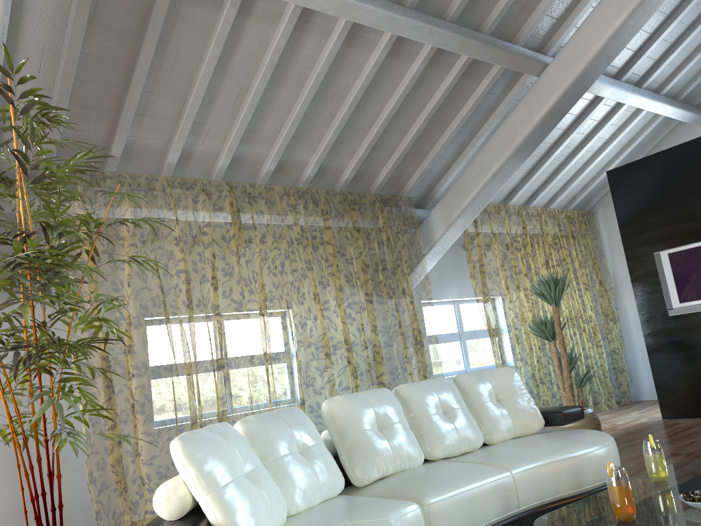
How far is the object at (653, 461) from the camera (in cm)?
239.4
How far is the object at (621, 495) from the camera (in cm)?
199.1
